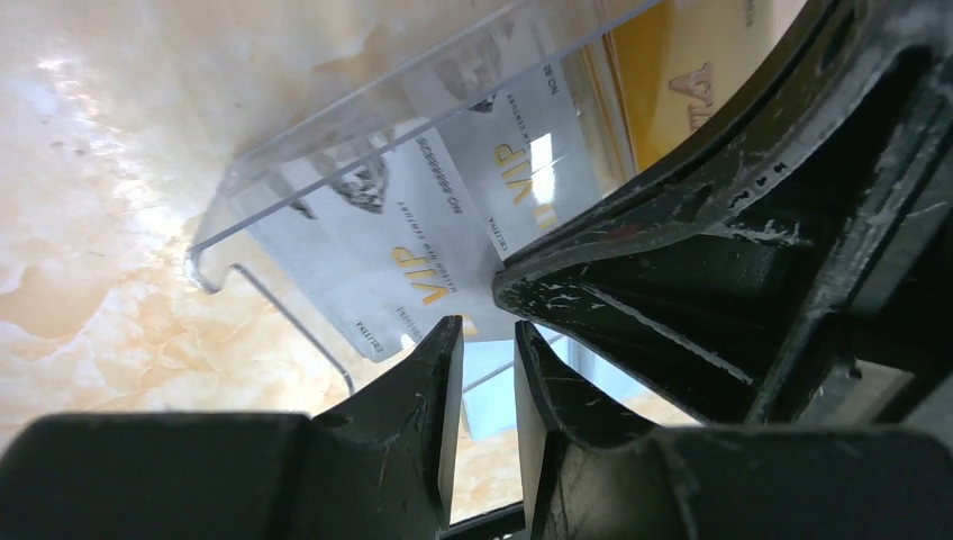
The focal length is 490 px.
- Determine the left-right offset of the yellow-orange card near <674, 66> from the fingertips. (Unit: centimeters)
= right: 6.2
- Please estimate how far the yellow-orange card near <674, 66> lies ahead of the gripper tips along its pointing axis. (Unit: centimeters) Just the number.
= 7.1
